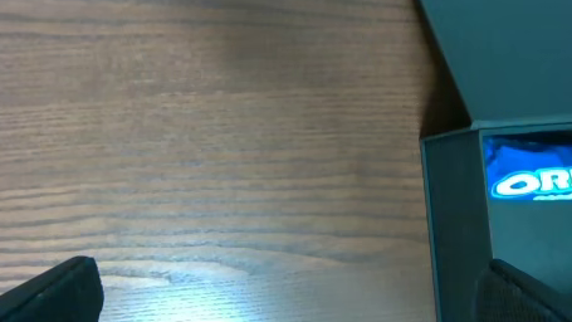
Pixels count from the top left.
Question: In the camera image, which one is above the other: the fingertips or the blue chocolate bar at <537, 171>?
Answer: the blue chocolate bar at <537, 171>

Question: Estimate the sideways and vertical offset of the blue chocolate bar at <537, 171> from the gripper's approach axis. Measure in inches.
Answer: right: 7.2, then down: 3.2

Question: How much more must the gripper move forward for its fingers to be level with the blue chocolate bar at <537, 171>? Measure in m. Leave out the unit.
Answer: 0.183

